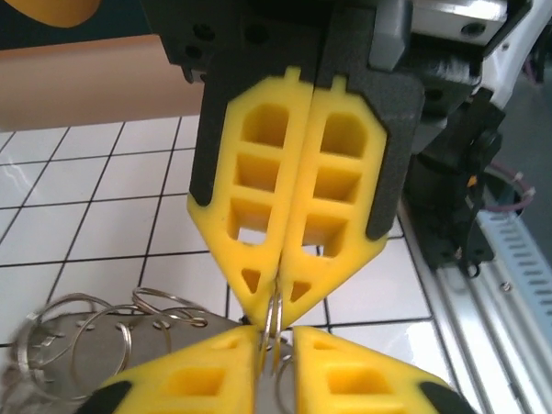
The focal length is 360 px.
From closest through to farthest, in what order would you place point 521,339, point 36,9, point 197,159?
point 197,159 < point 521,339 < point 36,9

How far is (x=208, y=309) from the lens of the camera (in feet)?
1.210

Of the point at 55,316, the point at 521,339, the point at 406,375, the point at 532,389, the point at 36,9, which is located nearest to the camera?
the point at 406,375

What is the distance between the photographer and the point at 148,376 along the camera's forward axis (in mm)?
66

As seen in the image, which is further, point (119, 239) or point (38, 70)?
point (38, 70)

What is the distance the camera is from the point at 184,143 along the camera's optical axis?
0.568m

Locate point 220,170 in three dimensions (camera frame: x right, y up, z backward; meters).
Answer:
(-0.014, 0.009, -0.089)

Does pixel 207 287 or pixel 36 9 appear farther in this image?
pixel 36 9

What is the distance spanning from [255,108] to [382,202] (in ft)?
0.127

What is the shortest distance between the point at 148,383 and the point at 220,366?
0.014 m

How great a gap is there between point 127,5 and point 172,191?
323 mm

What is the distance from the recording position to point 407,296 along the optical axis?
0.364 m

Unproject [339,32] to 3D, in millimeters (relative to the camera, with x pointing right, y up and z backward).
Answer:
(15, 42, -87)

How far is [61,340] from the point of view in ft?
1.156

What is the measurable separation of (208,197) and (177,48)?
58mm

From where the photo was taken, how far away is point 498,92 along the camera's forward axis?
0.318 metres

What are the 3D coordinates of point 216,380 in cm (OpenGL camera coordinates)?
(-1.2, -3.4, -7.1)

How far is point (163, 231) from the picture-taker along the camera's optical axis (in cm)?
44.5

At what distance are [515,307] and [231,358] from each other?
369 millimetres

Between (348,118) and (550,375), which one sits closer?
(348,118)

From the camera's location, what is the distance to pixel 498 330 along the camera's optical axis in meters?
0.333

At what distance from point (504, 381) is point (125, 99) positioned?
700 millimetres

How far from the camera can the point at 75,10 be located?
1.880 feet
